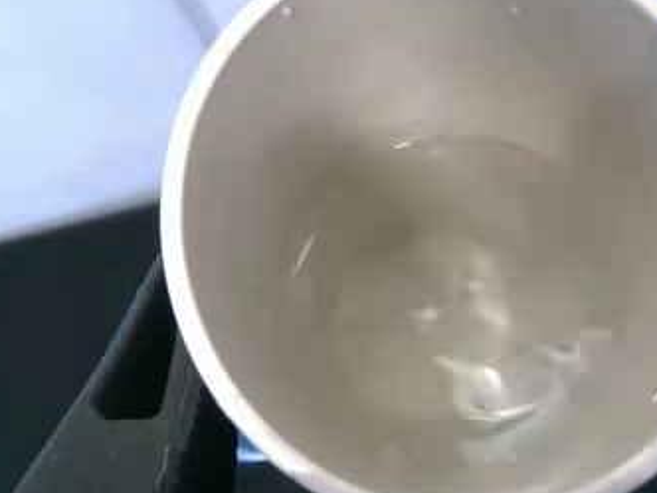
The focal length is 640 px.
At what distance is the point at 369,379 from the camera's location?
0.402ft

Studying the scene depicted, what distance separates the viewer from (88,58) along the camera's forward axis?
0.34 meters

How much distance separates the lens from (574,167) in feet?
0.35

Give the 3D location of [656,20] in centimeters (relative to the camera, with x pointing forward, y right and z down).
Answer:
(7.7, 4.1, -2.8)

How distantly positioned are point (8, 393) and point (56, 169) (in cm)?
13.8

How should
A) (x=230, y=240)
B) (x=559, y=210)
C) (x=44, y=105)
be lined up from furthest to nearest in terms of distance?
(x=44, y=105)
(x=559, y=210)
(x=230, y=240)

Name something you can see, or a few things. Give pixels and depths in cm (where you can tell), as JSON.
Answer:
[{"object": "little clear water", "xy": [493, 369]}, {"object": "beige cup", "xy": [464, 16], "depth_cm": 9.4}]

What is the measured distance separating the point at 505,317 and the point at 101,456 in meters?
0.08

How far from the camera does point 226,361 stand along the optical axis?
74 millimetres

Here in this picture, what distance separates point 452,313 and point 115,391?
66mm

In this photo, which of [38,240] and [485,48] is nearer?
[485,48]

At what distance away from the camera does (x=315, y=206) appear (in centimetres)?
11.9

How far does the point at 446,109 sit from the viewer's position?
0.11m

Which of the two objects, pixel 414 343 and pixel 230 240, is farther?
pixel 414 343

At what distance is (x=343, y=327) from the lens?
0.13m

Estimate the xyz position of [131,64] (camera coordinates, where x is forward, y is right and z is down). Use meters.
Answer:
(0.350, -0.104, -0.097)

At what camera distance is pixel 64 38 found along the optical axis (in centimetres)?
32.8

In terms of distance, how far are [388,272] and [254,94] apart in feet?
0.17
